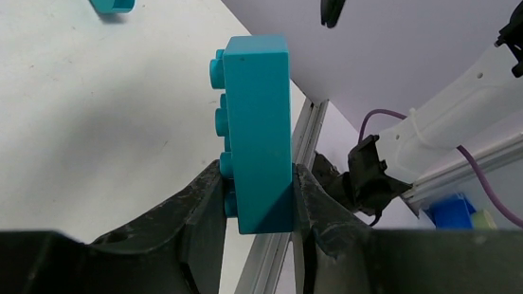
1. In the real world, how long is the long teal plastic brick at pixel 252,68?
Estimated 6.6 cm.
